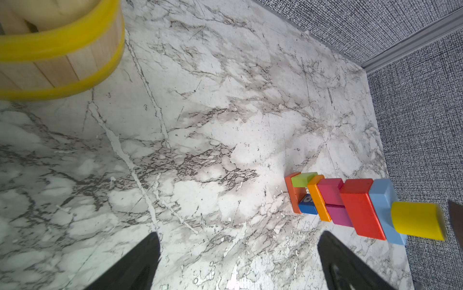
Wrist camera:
### pointing at the yellow-rimmed basket at x=63, y=42: required horizontal and vertical move
Left: 11.7 cm, up: 9.9 cm

### How much does the wrist need to advance for the fingertips to be even with the yellow cylinder at x=417, y=220?
4.3 cm

### Does the yellow cylinder at x=417, y=220 lie on the left-hand or right-hand side of the gripper?
Right

### In gripper-forward terms, how far away is the yellow-rimmed basket at x=63, y=42 from the tips?
6.9 cm

